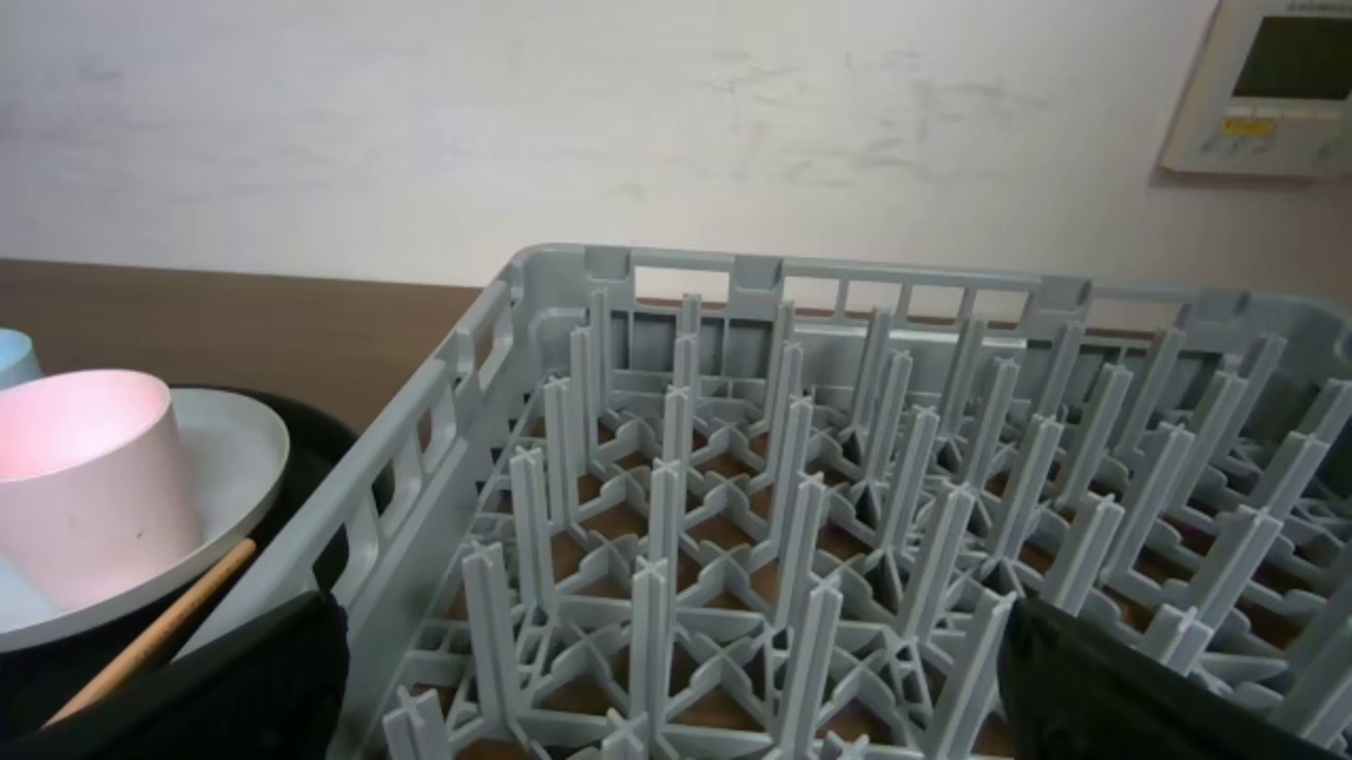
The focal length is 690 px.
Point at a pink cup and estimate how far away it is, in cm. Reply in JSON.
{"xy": [100, 524], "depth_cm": 27.5}
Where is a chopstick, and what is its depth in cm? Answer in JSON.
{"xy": [161, 623], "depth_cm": 28.0}
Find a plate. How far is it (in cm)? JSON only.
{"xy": [233, 431], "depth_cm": 39.9}
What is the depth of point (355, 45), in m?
0.547
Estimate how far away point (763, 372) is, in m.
0.461
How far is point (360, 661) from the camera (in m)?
0.235
